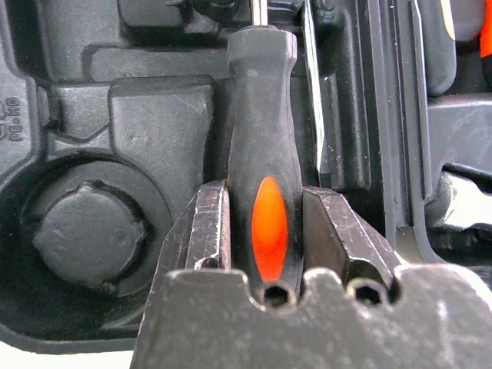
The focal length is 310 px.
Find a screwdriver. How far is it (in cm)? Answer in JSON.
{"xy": [264, 177], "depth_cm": 8.4}
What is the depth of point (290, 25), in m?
0.12
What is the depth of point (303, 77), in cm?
11.8
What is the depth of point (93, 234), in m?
0.10
